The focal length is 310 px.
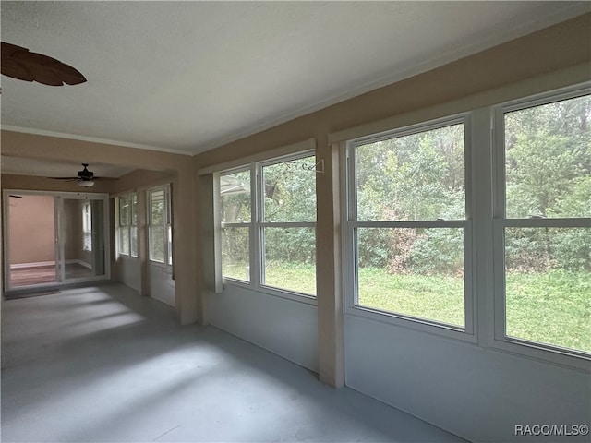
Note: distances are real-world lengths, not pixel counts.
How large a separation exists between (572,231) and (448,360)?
42.2 inches

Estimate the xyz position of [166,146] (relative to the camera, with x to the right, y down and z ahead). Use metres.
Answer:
(-1.78, -1.04, 4.23)

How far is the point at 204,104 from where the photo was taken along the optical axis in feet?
9.02

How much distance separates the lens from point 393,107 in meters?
2.27

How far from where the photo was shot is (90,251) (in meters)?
8.05

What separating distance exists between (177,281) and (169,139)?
6.75 ft

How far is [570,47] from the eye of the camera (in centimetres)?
156

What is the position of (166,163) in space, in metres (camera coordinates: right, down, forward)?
(-1.84, -0.82, 4.37)

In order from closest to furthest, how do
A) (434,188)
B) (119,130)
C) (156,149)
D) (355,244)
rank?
(434,188), (355,244), (119,130), (156,149)

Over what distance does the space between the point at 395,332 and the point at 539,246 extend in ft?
3.65

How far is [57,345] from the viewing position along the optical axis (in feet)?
11.9

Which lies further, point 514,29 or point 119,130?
point 119,130

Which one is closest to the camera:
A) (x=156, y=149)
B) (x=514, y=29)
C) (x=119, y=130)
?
(x=514, y=29)

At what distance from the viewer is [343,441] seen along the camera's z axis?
1.97 m

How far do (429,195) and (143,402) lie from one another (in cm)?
270

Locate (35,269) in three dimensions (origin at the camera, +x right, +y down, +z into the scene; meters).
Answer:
(-7.63, 1.42, 8.98)

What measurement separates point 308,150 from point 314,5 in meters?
1.50

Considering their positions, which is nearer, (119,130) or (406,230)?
(406,230)

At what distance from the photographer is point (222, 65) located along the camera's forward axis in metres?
2.02

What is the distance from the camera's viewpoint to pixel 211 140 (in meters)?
4.00

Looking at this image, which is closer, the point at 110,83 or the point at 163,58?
the point at 163,58

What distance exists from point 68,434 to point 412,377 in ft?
7.89

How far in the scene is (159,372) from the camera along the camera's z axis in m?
2.92
